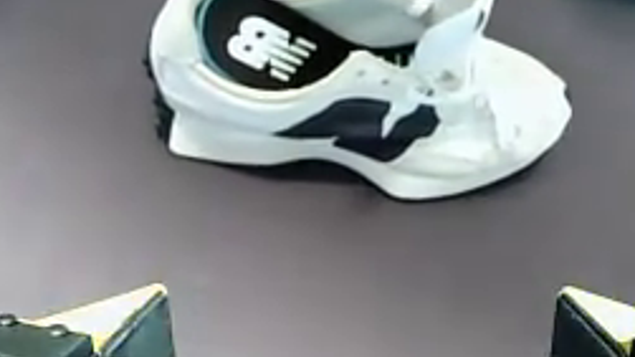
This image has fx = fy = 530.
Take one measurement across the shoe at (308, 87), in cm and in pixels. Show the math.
Real span ~ 24.4 cm
Endpoints: (166, 110), (524, 53)
Span in the image = sqrt((524 - 166)**2 + (110 - 53)**2) = 363 px
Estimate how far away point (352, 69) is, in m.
0.281
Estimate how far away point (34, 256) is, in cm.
28.9
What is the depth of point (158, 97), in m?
0.356
